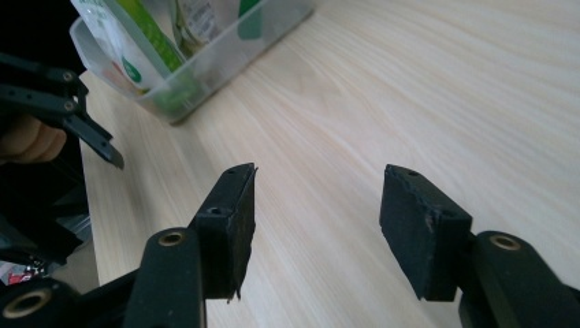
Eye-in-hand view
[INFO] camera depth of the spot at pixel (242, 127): 28.0 centimetres
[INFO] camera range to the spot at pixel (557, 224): 15.5 centimetres
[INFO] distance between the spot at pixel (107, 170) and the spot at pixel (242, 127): 16.5 centimetres
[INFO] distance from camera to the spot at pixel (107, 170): 32.2 centimetres
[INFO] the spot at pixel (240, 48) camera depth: 30.5 centimetres
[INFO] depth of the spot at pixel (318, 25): 32.1 centimetres
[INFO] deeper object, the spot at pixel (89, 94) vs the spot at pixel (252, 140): the spot at pixel (89, 94)
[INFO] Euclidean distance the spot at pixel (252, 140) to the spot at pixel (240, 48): 10.6 centimetres
